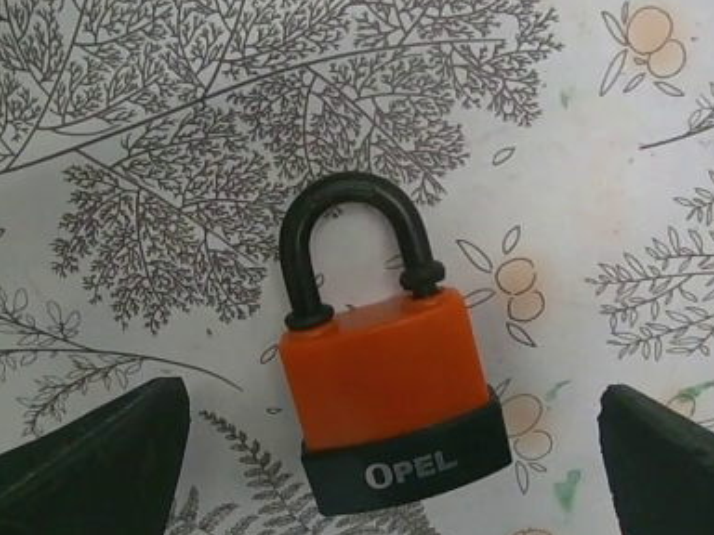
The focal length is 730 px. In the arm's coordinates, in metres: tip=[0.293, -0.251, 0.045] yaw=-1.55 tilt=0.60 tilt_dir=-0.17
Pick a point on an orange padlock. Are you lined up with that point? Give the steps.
Orange padlock: pixel (398, 407)
Where the gripper would land if lowered vertically: (388, 388)
Offset right in the image ≈ 0.002 m
Offset up in the image ≈ -0.004 m
Image right, in the arm's axes = (cos(yaw), sin(yaw)) = (cos(-1.55), sin(-1.55)) = (0.021, -1.000)
Image up, in the arm's axes = (-sin(yaw), cos(yaw)) = (1.000, 0.021)
Move = offset right · image right + offset up · image up = 0.002 · (0.021, -1.000) + (-0.004) · (1.000, 0.021) = (-0.004, -0.002) m
Goal = tip + move = (0.293, -0.251) + (-0.004, -0.002) = (0.289, -0.253) m
Length of the move = √((-0.004)² + (-0.002)²) = 0.004 m
Lined up (within 0.02 m)? 0.004 < 0.02, so yes
